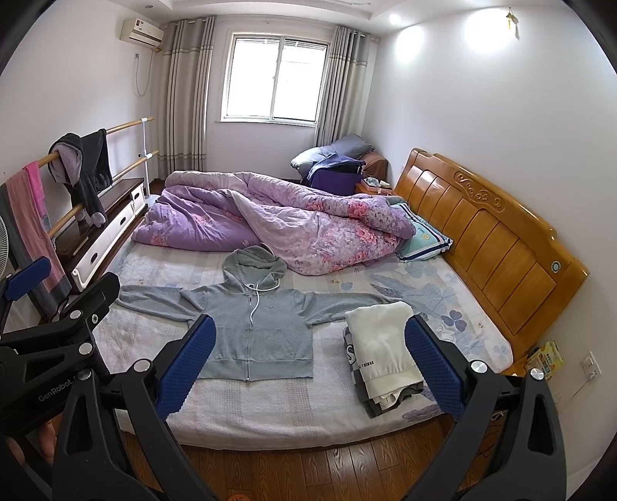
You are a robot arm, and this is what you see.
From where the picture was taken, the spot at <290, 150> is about 316 centimetres away.
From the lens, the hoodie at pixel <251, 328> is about 82 centimetres away.
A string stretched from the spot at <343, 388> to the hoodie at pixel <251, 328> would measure 39 centimetres.
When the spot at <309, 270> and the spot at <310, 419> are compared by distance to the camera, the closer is the spot at <310, 419>.
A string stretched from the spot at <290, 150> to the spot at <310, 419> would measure 324 centimetres.
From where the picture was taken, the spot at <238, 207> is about 128 centimetres away.
